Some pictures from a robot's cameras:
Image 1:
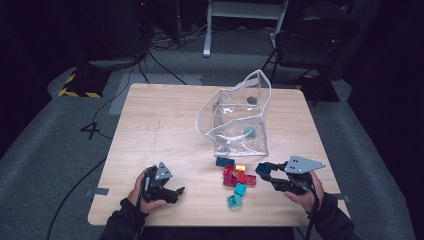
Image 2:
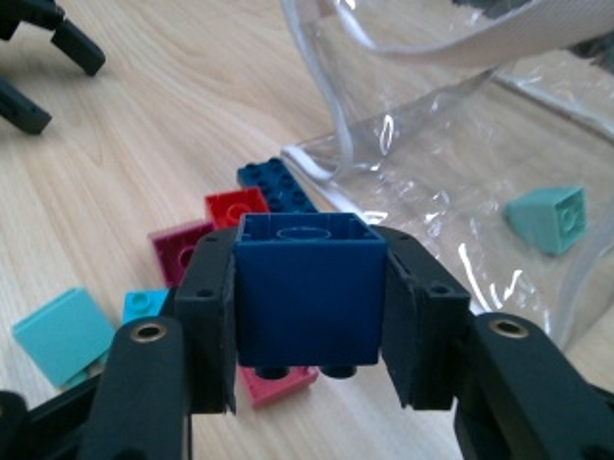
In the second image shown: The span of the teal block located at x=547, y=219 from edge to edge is 47 mm.
